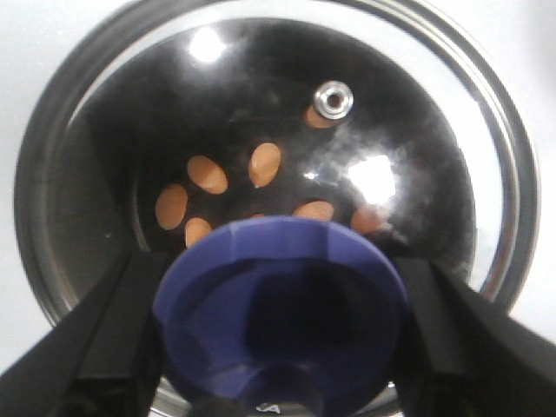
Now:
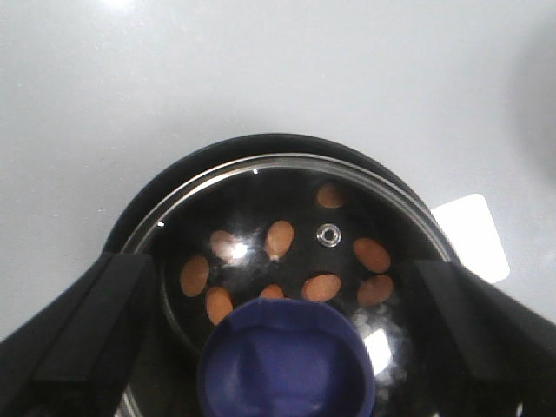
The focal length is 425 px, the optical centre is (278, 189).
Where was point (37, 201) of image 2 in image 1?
out of view
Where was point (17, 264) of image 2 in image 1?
out of view
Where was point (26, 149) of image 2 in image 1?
out of view
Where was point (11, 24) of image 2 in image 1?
out of view
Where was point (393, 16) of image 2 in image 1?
out of view
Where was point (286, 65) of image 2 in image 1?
out of view
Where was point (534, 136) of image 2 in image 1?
out of view
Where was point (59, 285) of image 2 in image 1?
hidden
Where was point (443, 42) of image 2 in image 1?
out of view
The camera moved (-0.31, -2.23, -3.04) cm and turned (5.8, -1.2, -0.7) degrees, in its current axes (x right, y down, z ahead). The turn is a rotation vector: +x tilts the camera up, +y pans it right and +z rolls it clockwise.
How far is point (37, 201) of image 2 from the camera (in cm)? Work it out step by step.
Same point in image 1: out of view, so can't triangulate
Depth ≈ 28.3 cm
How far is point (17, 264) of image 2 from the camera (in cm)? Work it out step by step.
Same point in image 1: out of view, so can't triangulate
Depth ≈ 28.5 cm
